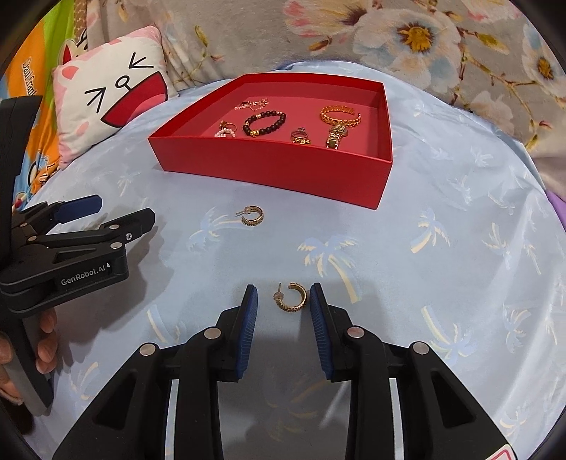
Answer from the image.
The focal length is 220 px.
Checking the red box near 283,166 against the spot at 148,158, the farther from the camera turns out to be the spot at 148,158.
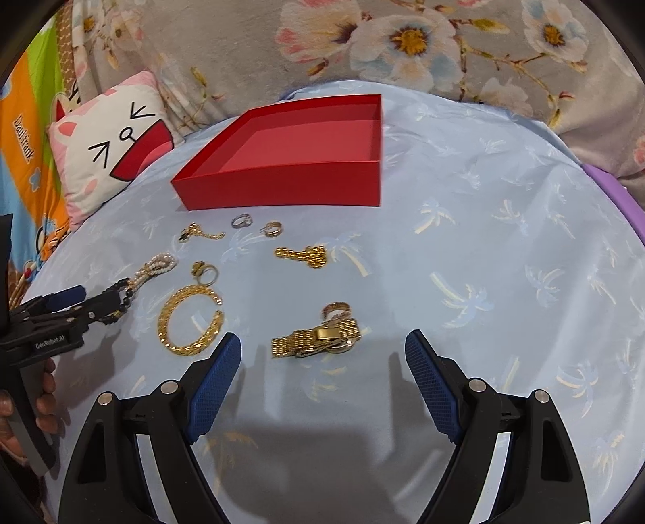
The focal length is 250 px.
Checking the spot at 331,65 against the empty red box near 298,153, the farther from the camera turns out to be the spot at 331,65.
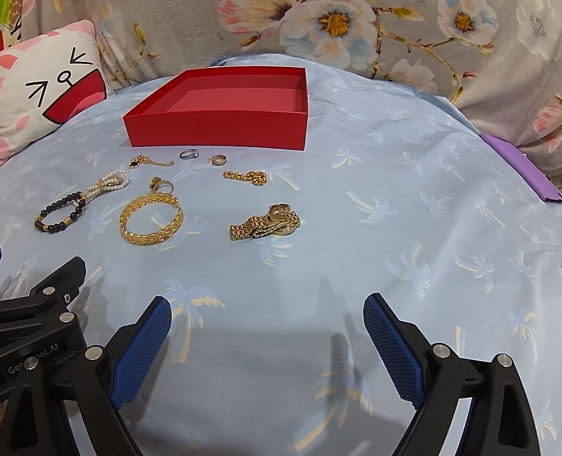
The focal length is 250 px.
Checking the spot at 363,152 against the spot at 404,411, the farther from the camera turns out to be the spot at 363,152.
